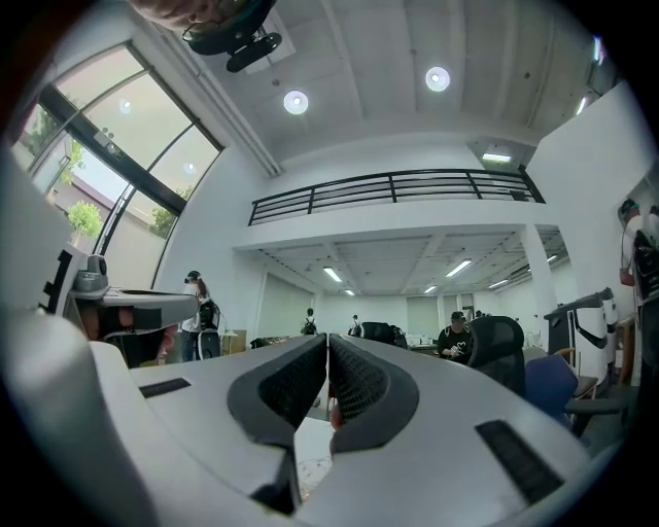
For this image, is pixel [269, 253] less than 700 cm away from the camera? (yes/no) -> Yes.
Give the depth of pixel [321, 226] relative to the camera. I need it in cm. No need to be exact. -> 231
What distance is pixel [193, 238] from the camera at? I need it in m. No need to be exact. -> 2.04
